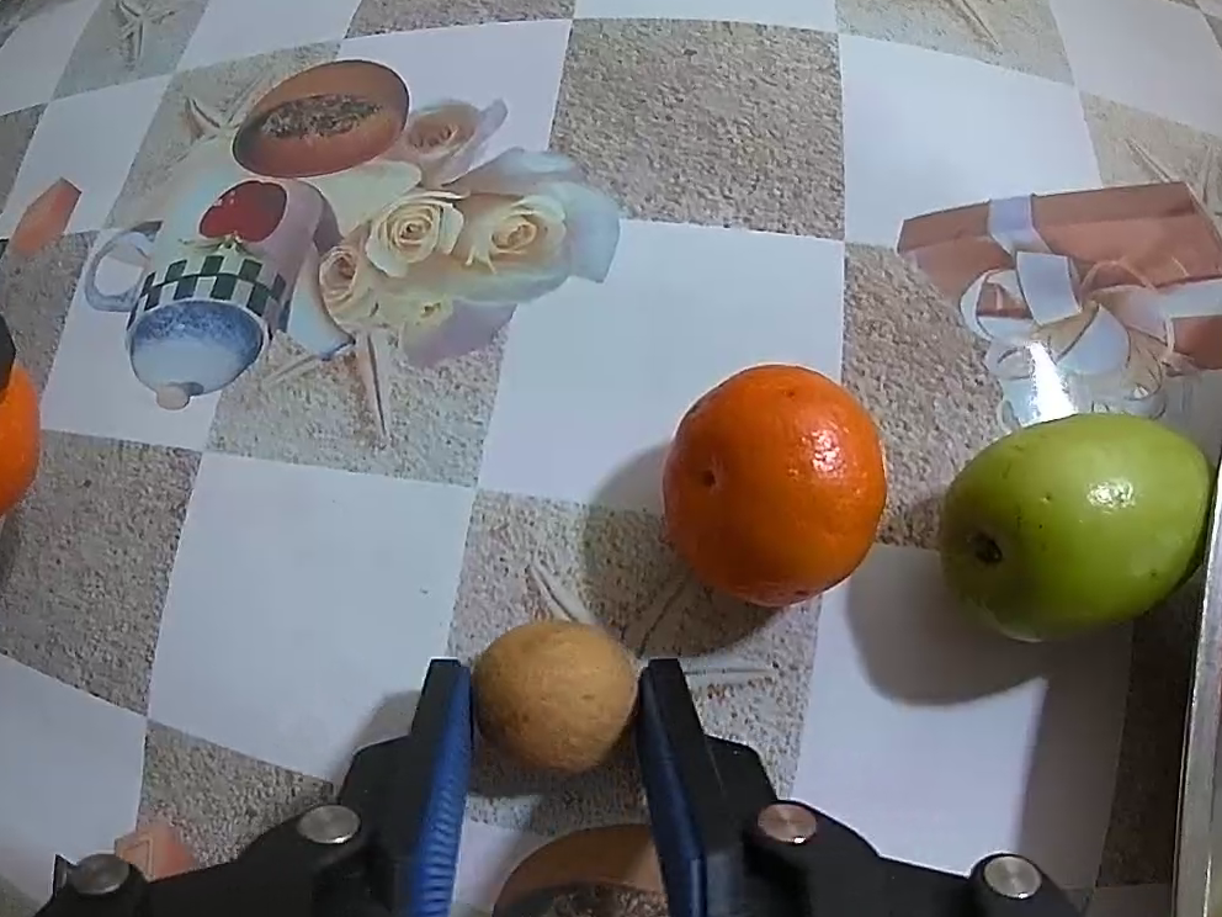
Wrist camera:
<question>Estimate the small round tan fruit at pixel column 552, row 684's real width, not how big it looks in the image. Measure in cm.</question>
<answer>2.6cm.</answer>
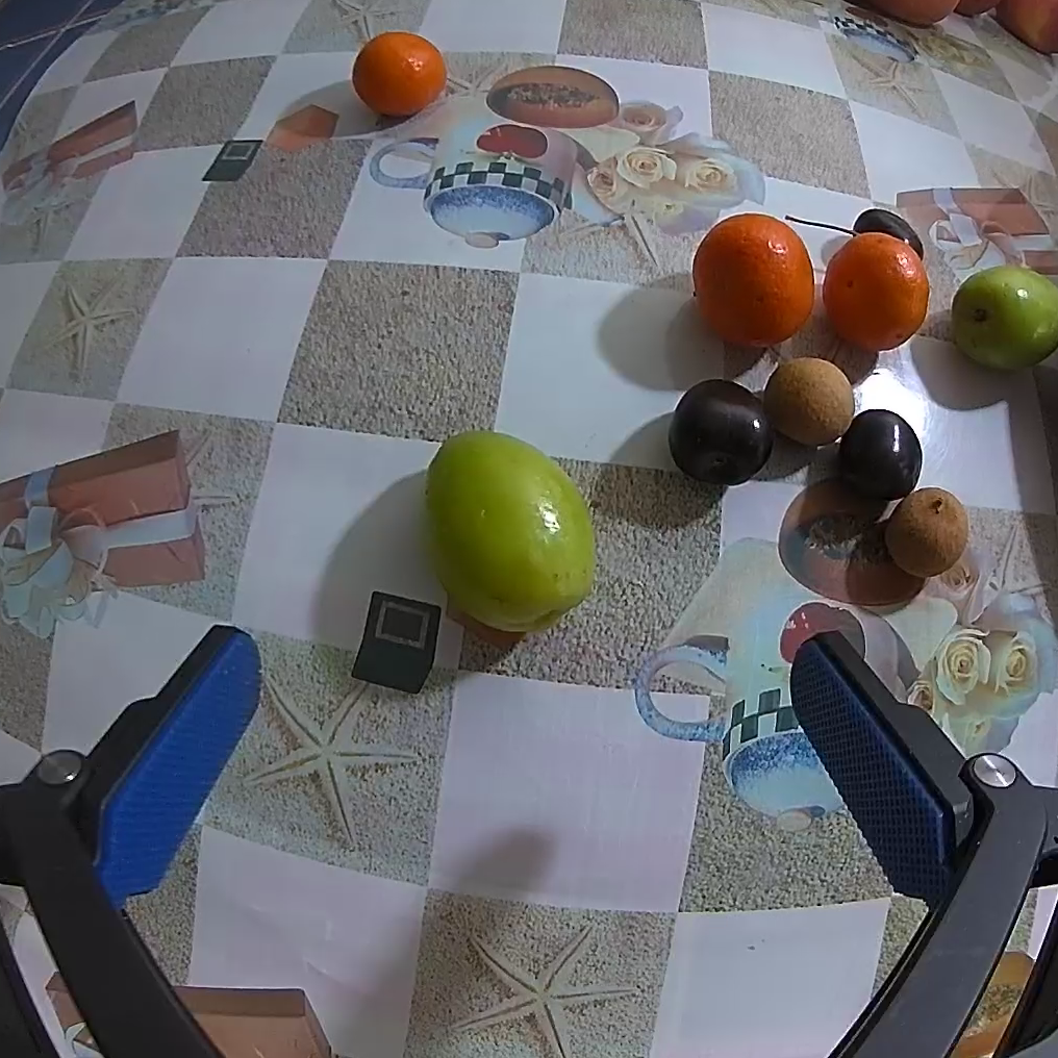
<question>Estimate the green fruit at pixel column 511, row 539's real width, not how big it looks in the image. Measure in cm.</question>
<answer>3.8cm.</answer>
